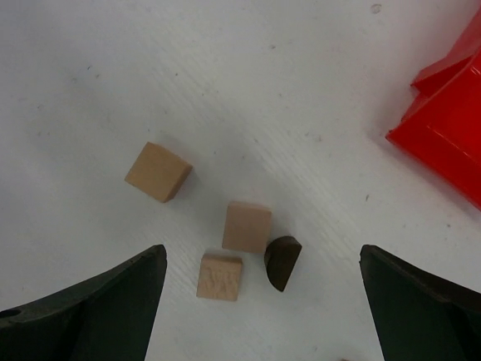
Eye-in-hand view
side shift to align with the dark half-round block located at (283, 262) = 1.1 cm to the right
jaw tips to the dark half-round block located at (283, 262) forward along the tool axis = 3.1 cm
